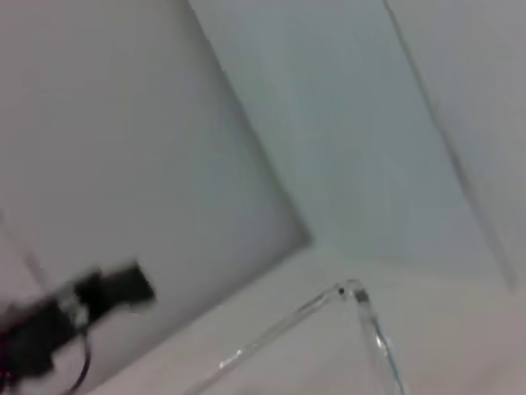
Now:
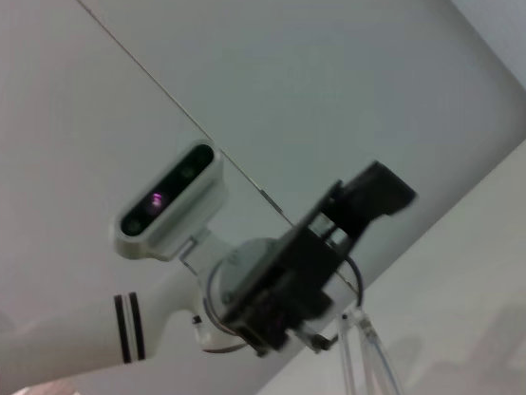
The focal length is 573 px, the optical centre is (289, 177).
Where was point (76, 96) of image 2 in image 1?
out of view
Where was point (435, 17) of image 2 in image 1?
[235, 122]
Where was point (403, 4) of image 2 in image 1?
[209, 103]
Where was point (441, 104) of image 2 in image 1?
[228, 201]
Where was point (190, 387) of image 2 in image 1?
out of view
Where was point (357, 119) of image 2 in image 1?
[145, 198]
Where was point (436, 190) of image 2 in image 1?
[208, 280]
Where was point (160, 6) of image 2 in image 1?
out of view
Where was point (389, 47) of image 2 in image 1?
[189, 139]
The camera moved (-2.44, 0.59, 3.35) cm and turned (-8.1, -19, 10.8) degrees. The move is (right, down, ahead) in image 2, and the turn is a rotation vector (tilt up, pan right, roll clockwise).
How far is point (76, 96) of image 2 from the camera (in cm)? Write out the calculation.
Match in image 1: out of view, so can't triangulate
Depth by eye ~ 71.2 cm
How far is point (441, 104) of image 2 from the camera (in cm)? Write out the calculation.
Match in image 1: (228, 201)
Lens distortion: small
Corrected for the turn = (228, 201) rotated by (8.1, 19, -10.8) degrees = (418, 112)
Shift in x = 418 - 441 = -23 px
Pixels from centre = 418 - 289 = 129 px
Depth = (focal length * move right - pixels from centre * move ahead) / shift = (573 * (-2.44) - 129 * 3.35) / (-23) = (-1398.12 - 432.15) / (-23) = -1830.27 / (-23) = 79.6 cm
